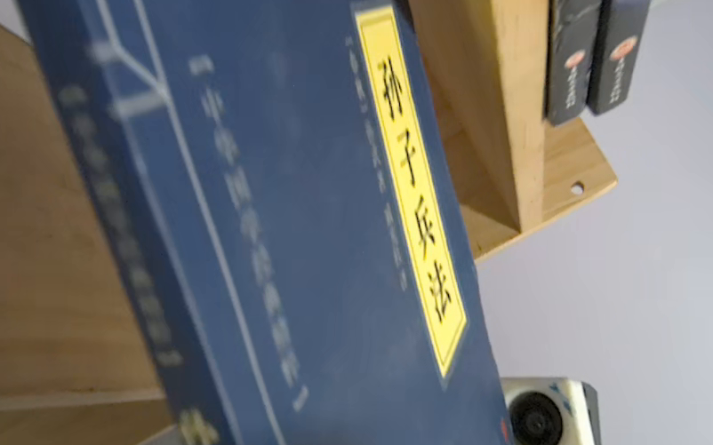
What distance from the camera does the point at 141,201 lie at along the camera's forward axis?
0.068m

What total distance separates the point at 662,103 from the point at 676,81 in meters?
0.032

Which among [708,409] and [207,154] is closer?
[207,154]

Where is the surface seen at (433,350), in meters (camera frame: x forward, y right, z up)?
(0.155, 0.020, -0.030)

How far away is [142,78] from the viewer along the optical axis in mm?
69

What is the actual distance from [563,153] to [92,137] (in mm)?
337

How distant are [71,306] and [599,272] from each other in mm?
582

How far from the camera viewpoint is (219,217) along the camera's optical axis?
0.257 ft

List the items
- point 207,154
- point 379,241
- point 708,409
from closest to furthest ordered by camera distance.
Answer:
point 207,154
point 379,241
point 708,409

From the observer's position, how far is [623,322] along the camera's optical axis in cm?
66.9

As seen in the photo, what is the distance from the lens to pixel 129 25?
68mm

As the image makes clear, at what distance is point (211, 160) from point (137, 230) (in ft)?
0.047

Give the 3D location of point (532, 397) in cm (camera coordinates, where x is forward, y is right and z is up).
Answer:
(22.9, 6.7, -6.2)

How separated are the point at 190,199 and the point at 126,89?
1.4 centimetres

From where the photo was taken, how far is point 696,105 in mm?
709

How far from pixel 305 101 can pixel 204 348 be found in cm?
5.0

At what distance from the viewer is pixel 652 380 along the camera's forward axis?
0.648m

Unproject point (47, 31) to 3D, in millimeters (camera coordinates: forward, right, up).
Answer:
(63, -33, 19)

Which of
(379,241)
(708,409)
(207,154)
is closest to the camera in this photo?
(207,154)

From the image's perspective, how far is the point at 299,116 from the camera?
0.105m

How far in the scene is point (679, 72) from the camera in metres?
0.724

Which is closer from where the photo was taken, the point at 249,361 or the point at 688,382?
the point at 249,361
